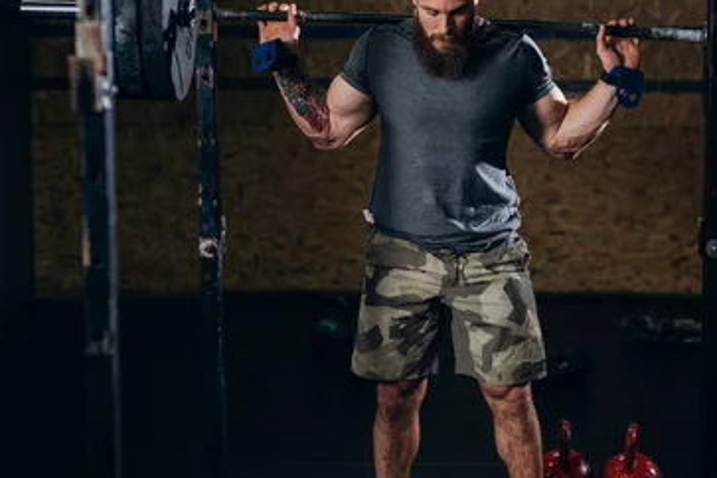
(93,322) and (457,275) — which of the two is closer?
(93,322)

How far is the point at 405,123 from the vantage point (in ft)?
9.03

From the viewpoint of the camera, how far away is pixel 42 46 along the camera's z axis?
6138mm

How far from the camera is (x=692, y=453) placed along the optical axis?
3.86m

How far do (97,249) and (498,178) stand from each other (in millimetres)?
1159

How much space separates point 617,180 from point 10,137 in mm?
2524

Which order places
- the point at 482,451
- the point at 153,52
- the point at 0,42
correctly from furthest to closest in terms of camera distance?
the point at 0,42
the point at 482,451
the point at 153,52

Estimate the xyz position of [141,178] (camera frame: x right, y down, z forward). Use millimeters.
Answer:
(-929, -258, 6181)

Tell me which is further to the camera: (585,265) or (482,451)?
(585,265)

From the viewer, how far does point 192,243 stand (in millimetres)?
6169

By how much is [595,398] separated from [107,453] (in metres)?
2.85

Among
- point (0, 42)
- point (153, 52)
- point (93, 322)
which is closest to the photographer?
point (93, 322)

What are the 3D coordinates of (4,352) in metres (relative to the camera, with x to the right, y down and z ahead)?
(-1.24, 0.40, 5.10)

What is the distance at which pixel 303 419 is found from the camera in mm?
4226

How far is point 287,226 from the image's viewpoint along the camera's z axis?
6196mm

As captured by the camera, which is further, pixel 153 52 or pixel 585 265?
pixel 585 265

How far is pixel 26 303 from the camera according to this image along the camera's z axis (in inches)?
236

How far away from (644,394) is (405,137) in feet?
6.67

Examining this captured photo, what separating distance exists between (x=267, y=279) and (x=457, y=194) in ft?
11.6

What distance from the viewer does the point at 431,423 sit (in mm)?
4179

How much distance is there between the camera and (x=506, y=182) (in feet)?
9.22

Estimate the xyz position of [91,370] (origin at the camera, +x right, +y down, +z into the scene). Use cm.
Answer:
(-33, 16, 181)

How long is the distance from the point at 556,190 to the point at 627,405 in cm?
188
